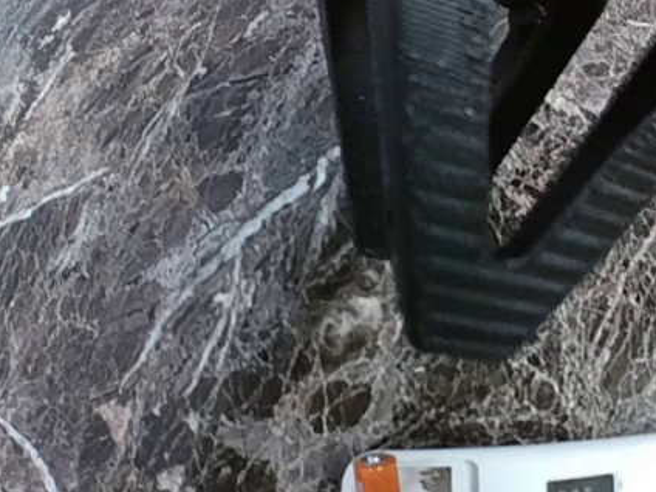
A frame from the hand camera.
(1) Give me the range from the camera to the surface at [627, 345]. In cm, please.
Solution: 13.1 cm
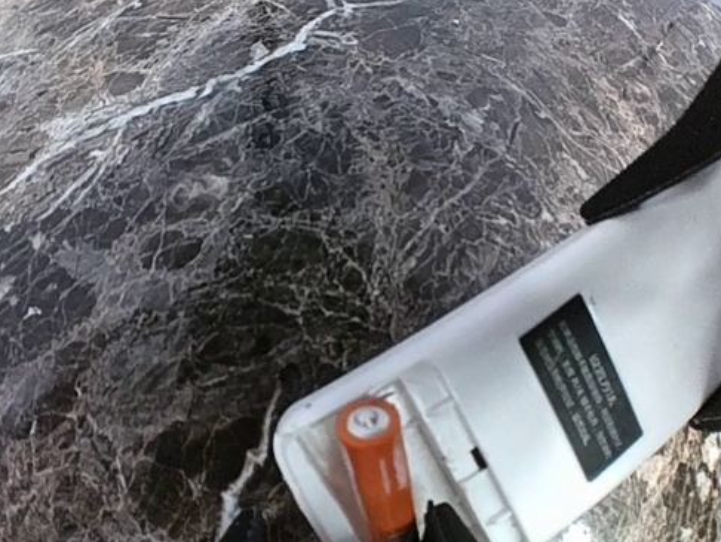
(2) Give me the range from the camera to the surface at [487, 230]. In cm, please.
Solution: 17.8 cm
